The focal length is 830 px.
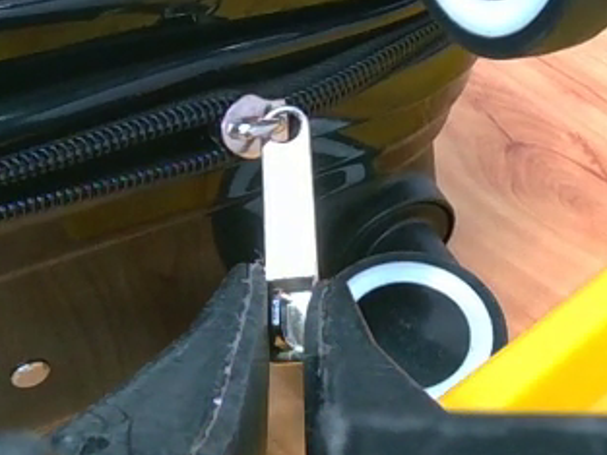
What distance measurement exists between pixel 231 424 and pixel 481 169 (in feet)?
0.885

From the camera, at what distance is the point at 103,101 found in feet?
0.547

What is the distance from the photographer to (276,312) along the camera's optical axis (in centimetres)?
12.5

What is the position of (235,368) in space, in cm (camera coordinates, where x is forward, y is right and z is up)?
(9.7, -0.8, -1.6)

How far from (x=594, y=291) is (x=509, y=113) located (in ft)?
0.499

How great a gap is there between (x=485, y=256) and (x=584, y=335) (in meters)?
0.092

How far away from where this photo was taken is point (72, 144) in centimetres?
16.7

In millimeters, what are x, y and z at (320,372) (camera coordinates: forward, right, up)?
(96, 2, -17)

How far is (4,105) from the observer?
0.523 ft

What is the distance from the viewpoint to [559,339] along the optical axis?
212 millimetres

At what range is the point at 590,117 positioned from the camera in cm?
36.2

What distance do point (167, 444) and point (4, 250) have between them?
115 millimetres

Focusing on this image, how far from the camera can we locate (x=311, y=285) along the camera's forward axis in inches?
5.24

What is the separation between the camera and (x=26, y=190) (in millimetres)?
169

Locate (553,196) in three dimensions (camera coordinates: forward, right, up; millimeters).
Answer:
(327, 100, 13)

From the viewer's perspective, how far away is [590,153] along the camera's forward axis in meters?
0.345
